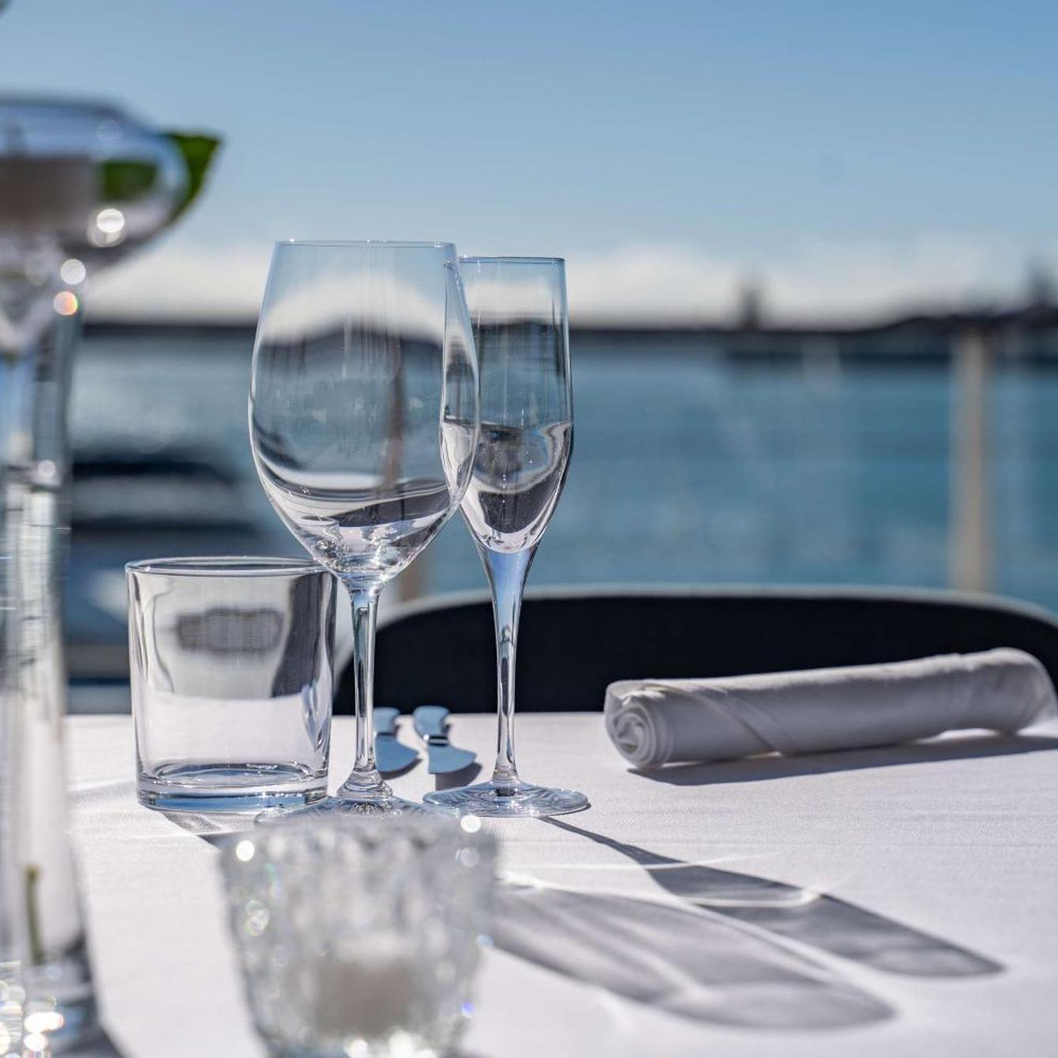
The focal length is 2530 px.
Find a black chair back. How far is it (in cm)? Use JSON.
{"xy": [703, 644], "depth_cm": 149.8}
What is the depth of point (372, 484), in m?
0.943
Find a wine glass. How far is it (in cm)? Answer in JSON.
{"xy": [362, 428], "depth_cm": 93.6}
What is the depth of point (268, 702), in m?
0.977
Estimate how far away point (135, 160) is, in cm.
71.5
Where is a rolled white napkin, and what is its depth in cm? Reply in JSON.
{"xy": [827, 707], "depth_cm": 108.6}
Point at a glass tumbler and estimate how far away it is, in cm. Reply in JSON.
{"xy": [230, 682], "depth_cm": 97.2}
